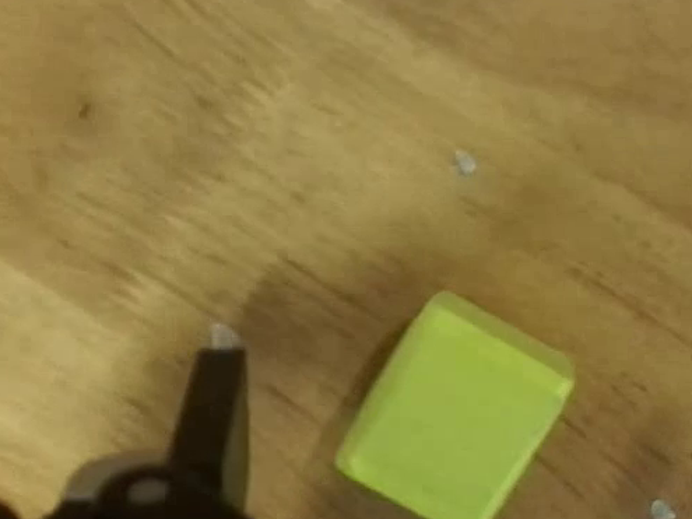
straight-line distance the yellow block at (457, 418) to point (101, 495) (inches): 3
the yellow block at (457, 418) depth (from camera) (inches): 7
point (70, 281) z-depth (inches): 8
point (491, 105) depth estimate (inches): 8
closest to lens, point (101, 495) or point (368, 384): point (101, 495)
